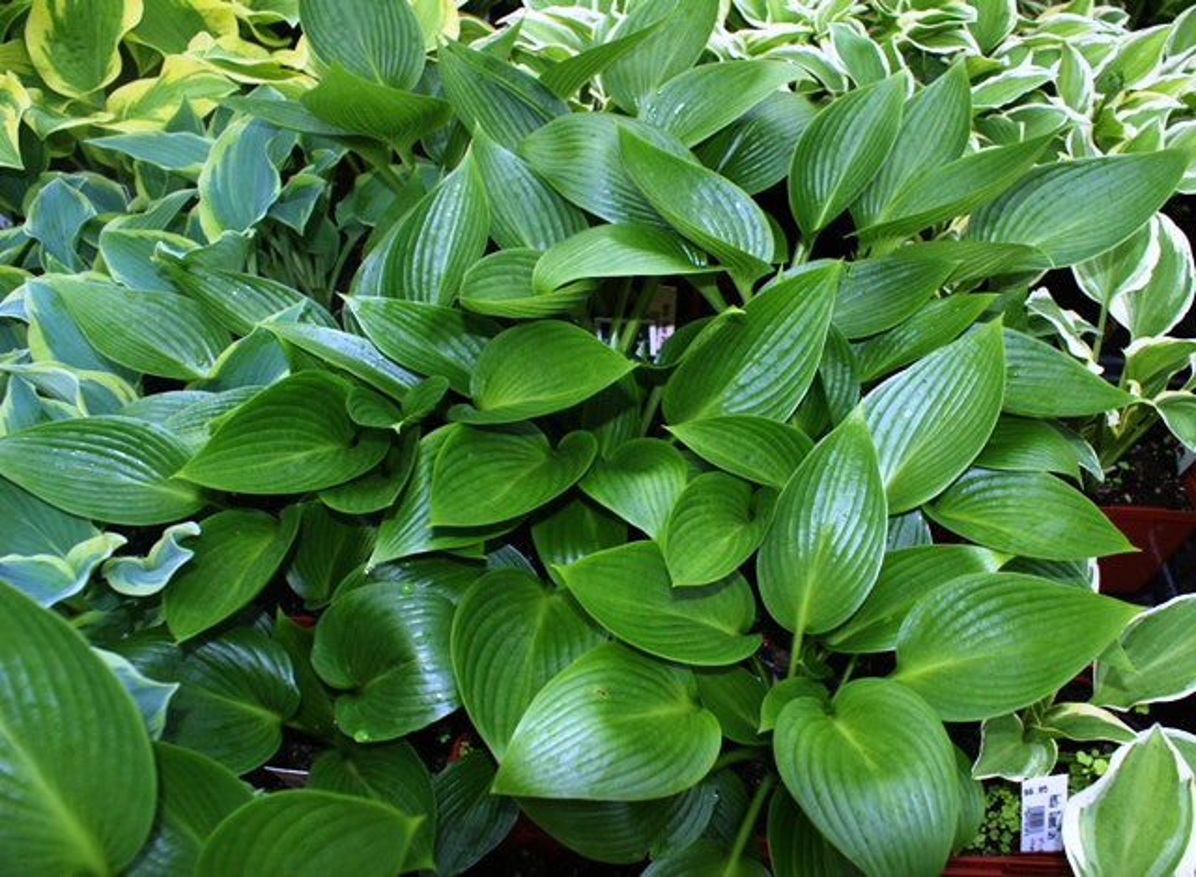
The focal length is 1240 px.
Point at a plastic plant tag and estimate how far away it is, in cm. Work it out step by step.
Location: (1043, 812)
Edge pixels: (1039, 851), (1047, 776)
Size in the image = √((1047 − 1039)² + (851 − 776)²) = 75 px
True size ≈ 5.6 cm
Distance from the camera = focal length × true size ÷ size in the image = 1240 × 5.6 ÷ 75 = 92.6 cm
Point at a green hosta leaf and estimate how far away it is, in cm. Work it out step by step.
Location: (1002, 642)
Edge pixels: (897, 666), (1137, 610)
Size in the image = √((1137 − 897)² + (666 − 610)²) = 246 px
True size ≈ 15.7 cm
Distance from the camera = focal length × true size ÷ size in the image = 1240 × 15.7 ÷ 246 = 79.1 cm
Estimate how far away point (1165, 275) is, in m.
1.174
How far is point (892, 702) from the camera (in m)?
0.775
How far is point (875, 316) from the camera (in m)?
0.955
